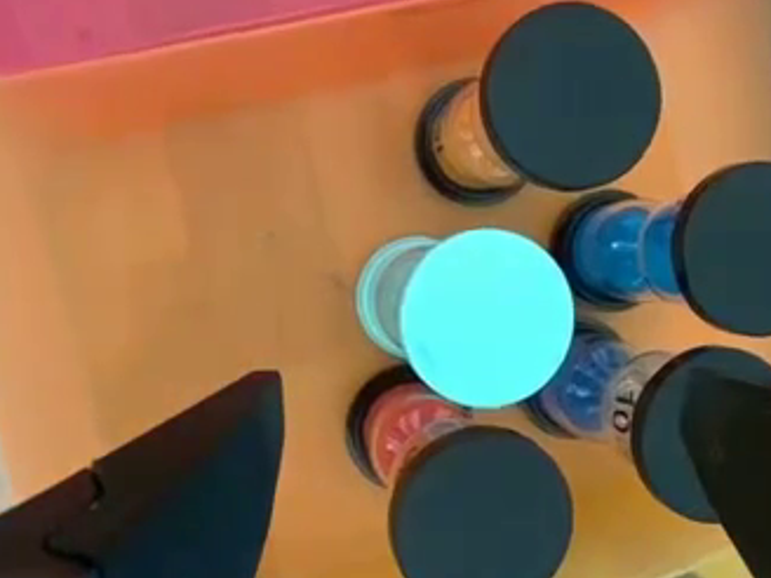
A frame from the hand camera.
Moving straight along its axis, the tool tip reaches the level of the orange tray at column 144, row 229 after 0.158m.
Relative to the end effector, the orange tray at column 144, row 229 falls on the left.
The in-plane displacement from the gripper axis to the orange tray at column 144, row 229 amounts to 0.107m left and 0.022m down.
